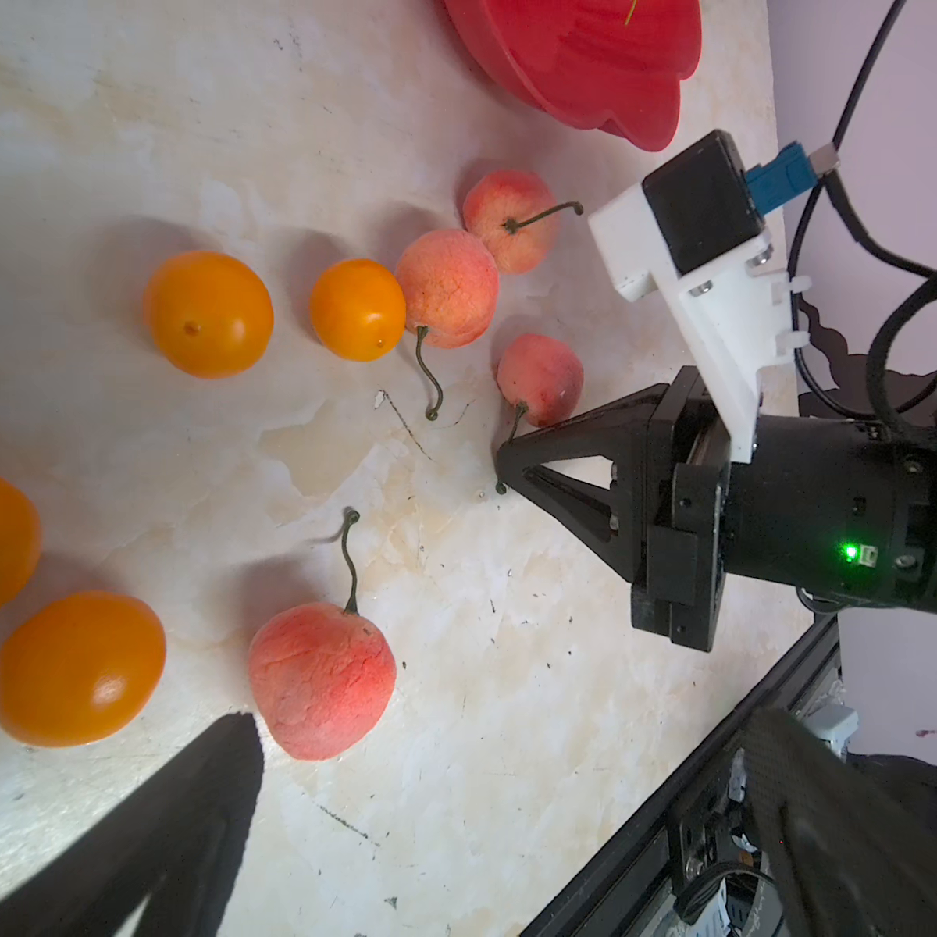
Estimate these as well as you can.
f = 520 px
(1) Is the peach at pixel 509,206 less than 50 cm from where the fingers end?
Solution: yep
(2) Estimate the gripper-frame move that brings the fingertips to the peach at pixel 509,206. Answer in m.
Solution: right: 0.008, up: 0.074 and forward: 0.177
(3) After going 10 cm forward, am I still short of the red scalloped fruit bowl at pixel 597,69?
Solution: yep
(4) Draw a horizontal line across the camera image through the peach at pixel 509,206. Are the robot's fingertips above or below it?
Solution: below
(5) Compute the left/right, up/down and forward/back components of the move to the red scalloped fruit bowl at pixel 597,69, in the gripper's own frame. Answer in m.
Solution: right: 0.060, up: 0.133 and forward: 0.289
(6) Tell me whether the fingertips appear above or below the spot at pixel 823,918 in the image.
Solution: above
